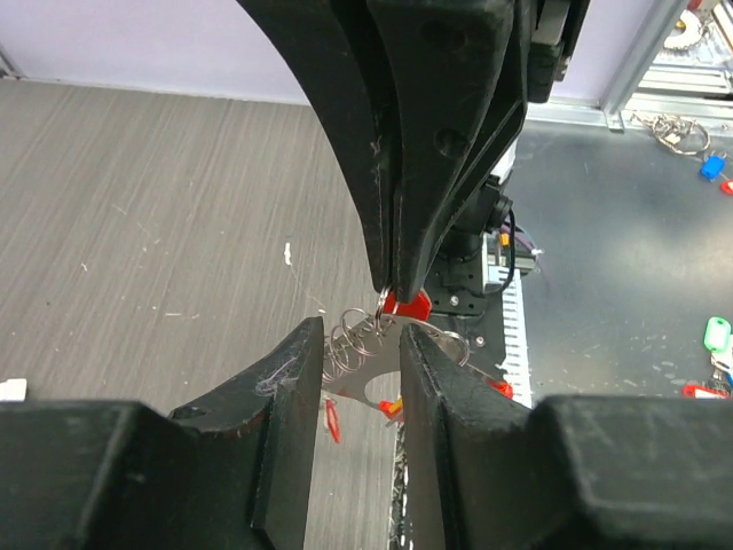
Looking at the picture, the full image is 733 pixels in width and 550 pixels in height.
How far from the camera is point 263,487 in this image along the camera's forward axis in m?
0.064

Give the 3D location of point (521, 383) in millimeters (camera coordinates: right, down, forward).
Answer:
(165, 113, 475)

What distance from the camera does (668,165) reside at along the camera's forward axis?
64.7 cm

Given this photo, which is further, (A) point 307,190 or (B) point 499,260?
(A) point 307,190

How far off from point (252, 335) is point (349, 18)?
17.68 inches

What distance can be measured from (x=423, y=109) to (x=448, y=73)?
0.041 feet

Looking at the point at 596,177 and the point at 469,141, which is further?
the point at 596,177

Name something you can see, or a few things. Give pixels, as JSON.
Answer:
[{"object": "rings", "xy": [355, 343]}, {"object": "flat silver key", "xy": [373, 384]}]

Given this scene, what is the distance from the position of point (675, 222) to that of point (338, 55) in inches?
25.72

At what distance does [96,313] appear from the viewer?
0.508m

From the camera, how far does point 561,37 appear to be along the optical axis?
0.116m

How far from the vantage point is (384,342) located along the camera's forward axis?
0.602ft

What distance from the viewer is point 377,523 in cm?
40.7

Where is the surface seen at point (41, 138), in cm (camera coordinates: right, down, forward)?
(-47.6, -20.3, 65.0)

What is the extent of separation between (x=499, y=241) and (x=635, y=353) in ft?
0.652

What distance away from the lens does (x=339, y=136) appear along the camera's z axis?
0.117 metres

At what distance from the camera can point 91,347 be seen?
0.486 m

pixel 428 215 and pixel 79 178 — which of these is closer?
pixel 428 215
